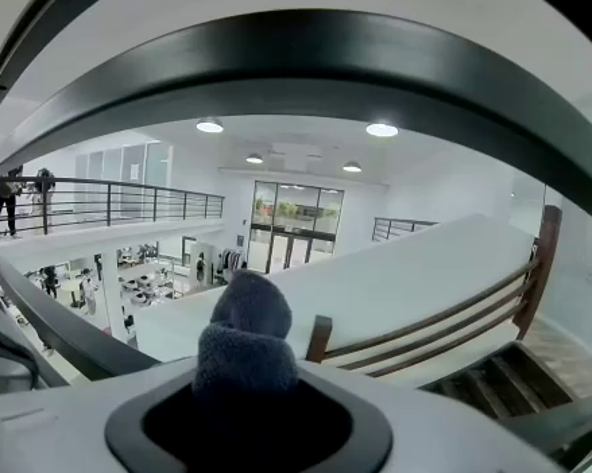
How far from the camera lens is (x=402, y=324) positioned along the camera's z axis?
59.30 inches

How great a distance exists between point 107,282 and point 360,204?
7.809m

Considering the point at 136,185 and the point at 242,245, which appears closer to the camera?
the point at 136,185

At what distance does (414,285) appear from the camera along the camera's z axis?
1.488 metres

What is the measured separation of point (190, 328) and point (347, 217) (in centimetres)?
672.7

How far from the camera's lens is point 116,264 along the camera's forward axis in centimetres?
293.8

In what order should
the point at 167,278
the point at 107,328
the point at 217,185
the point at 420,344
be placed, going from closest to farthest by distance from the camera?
the point at 420,344
the point at 107,328
the point at 167,278
the point at 217,185

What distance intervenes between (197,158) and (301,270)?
575.0 centimetres

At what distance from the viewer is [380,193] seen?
728.0cm

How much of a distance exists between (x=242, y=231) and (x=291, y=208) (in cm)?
214.9

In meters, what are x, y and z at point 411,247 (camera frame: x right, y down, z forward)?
(0.871, 0.066, 1.482)

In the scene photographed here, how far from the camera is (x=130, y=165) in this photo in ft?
15.321

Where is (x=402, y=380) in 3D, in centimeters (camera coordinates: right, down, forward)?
(99.6, 122.0, 149.2)

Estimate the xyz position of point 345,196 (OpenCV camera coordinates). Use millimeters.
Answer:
(1818, -1468, 7501)

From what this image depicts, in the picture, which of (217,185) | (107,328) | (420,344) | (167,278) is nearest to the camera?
(420,344)

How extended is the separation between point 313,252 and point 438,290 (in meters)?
6.548

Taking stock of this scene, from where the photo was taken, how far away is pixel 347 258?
5.063 ft

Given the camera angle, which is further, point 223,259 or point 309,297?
point 223,259

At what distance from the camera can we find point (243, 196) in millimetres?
7715

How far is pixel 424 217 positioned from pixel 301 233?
4556 millimetres

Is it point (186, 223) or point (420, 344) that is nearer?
point (420, 344)

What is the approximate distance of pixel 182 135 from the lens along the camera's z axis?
4.532 m

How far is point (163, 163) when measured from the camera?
4.627 meters
